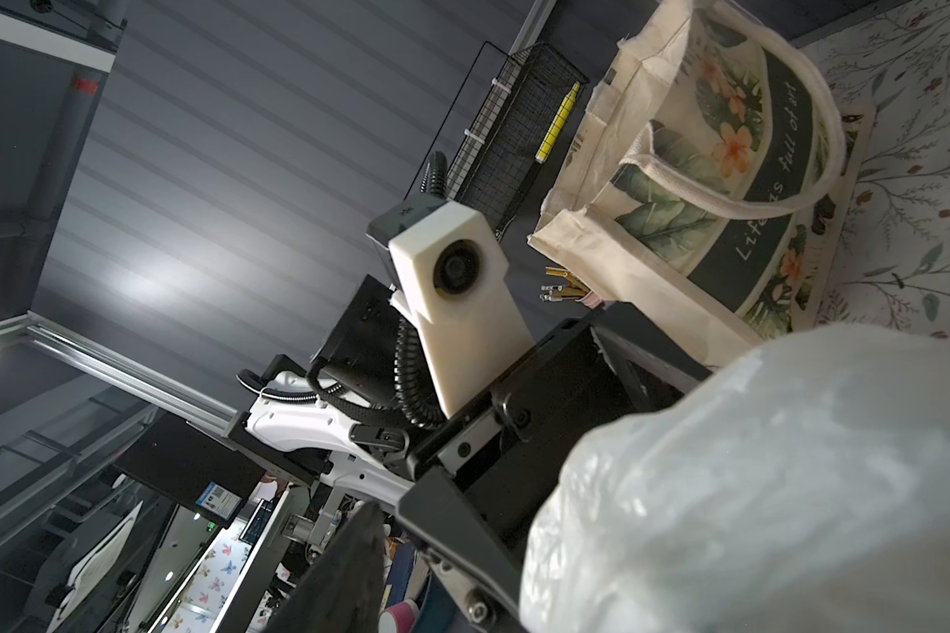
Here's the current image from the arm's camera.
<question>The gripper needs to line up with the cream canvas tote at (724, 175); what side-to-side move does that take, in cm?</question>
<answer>Right: 18.8 centimetres.</answer>
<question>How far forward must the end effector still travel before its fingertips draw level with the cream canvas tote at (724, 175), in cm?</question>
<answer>28.7 centimetres.</answer>
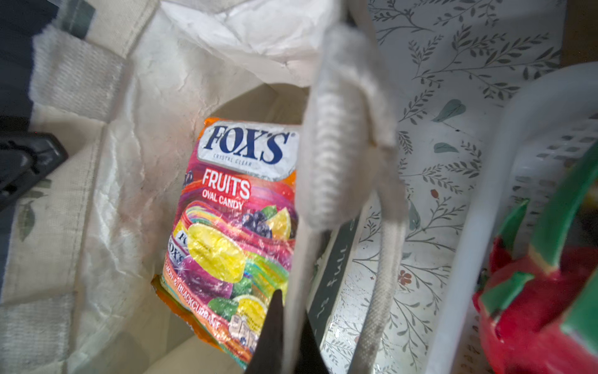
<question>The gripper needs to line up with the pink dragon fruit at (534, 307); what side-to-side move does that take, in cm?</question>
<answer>Right: 15.7 centimetres.</answer>
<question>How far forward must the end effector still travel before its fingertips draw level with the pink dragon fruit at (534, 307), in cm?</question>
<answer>2.2 centimetres.</answer>
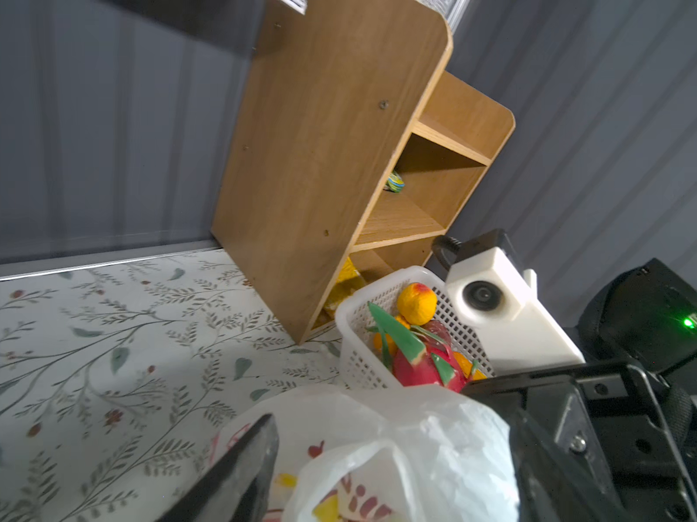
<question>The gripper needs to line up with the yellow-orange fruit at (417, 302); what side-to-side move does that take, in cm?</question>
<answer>Right: 4.7 centimetres.</answer>
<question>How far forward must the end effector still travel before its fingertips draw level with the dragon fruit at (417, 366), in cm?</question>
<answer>22.8 centimetres.</answer>
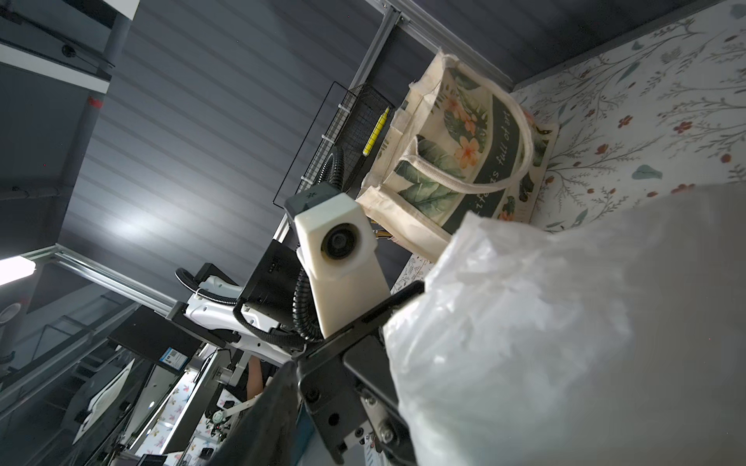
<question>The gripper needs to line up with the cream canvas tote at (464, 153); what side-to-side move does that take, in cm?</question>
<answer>Right: 15.0 centimetres.</answer>
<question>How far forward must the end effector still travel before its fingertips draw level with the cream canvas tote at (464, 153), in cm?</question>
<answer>30.3 centimetres.</answer>
